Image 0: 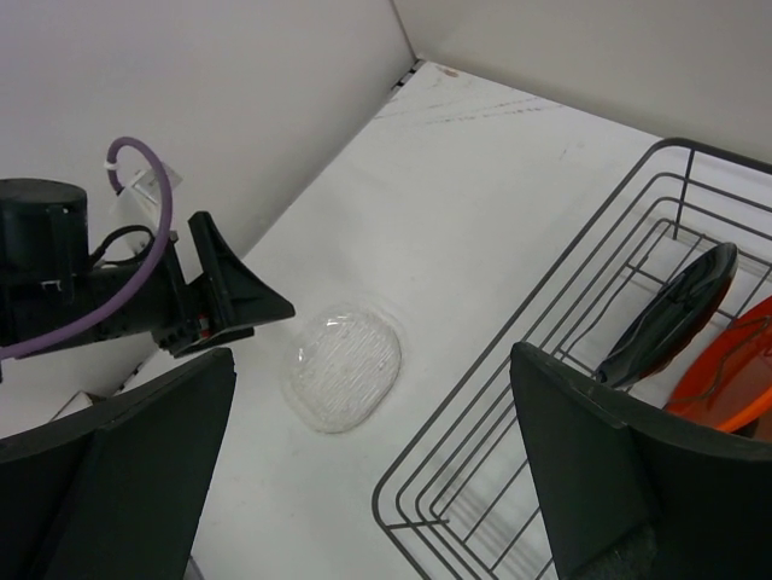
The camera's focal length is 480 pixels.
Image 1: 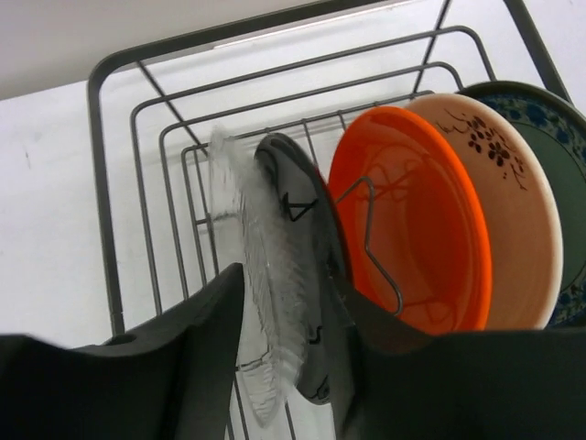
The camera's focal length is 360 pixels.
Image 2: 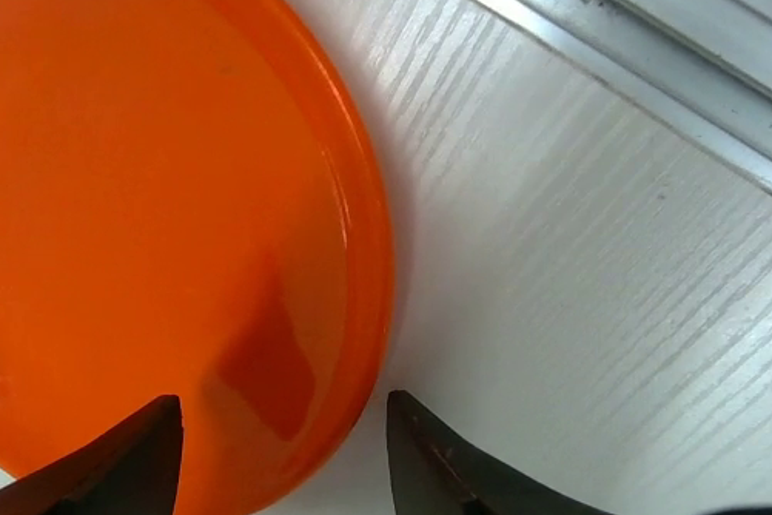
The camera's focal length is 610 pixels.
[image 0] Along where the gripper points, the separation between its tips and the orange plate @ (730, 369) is 11.3cm.
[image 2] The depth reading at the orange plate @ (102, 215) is 15.1cm.
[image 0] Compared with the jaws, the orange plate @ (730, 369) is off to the right.
